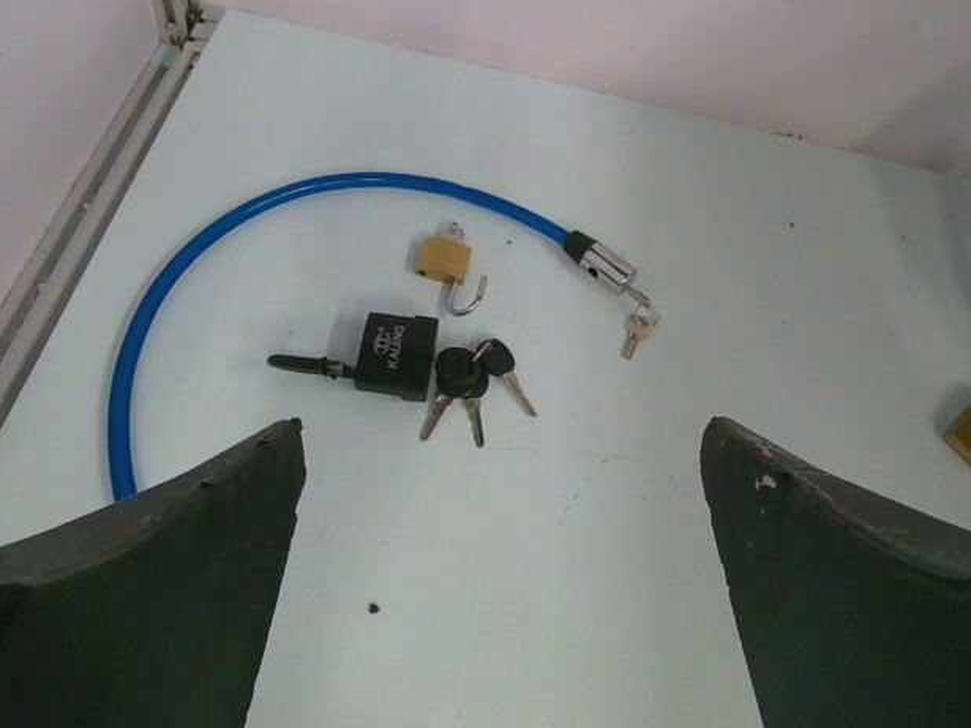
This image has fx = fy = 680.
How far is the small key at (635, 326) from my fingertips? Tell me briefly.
From the fingertips, the distance to the small key at (635, 326) comes to 387mm.

